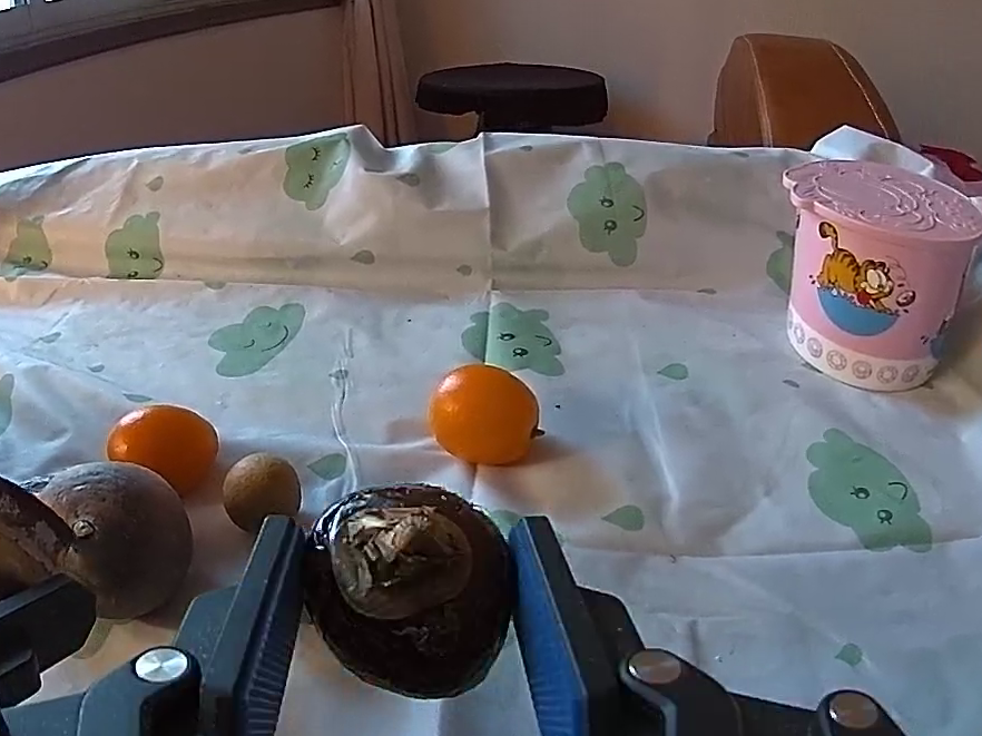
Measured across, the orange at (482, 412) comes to 39 mm.
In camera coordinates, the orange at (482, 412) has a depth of 232 mm.
